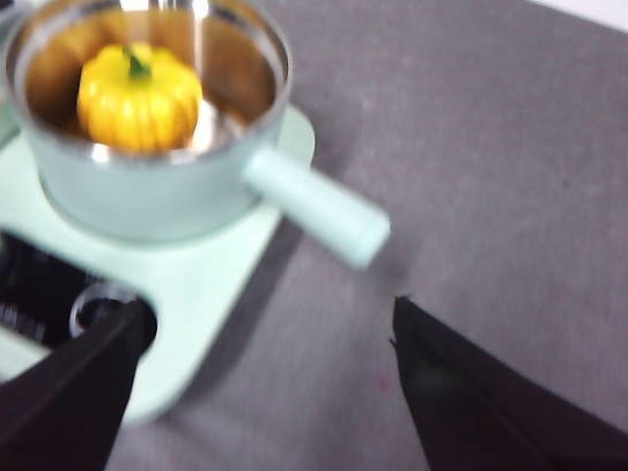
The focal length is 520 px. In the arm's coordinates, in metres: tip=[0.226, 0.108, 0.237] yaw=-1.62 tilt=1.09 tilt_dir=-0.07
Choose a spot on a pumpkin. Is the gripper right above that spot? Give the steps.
Pumpkin: pixel (139, 96)
Going straight down, the gripper lands: below the picture
Gap right in the picture: about -0.077 m
Gap up in the picture: about 0.197 m
Picture right, in the arm's axes = (cos(yaw), sin(yaw)) = (cos(-1.62), sin(-1.62)) = (-0.049, -0.999)
Picture up, in the arm's axes = (-sin(yaw), cos(yaw)) = (0.999, -0.049)
Move = gap right * picture right + gap up * picture up = -0.077 * (-0.049, -0.999) + 0.197 * (0.999, -0.049) = (0.201, 0.067) m
Goal = tip + move = (0.226, 0.108) + (0.201, 0.067) = (0.427, 0.175) m
Length of the move = sqrt(0.201^2 + 0.067^2) = 0.212 m
Lined up (within 0.02 m)? 0.212 >= 0.02, so no
